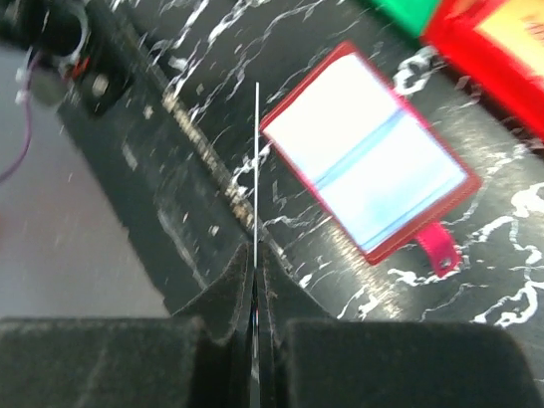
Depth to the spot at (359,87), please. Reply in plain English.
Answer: The spot at (359,87) has a depth from the camera of 316mm.
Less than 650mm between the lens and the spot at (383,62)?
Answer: Yes.
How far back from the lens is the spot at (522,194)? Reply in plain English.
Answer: In camera coordinates, the spot at (522,194) has a depth of 280mm.
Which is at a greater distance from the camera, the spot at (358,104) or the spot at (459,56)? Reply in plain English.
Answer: When the spot at (358,104) and the spot at (459,56) are compared by camera distance, the farther is the spot at (358,104).
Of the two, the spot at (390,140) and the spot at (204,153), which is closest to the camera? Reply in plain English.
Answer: The spot at (390,140) and the spot at (204,153) differ in depth, and the closer of them is the spot at (390,140).
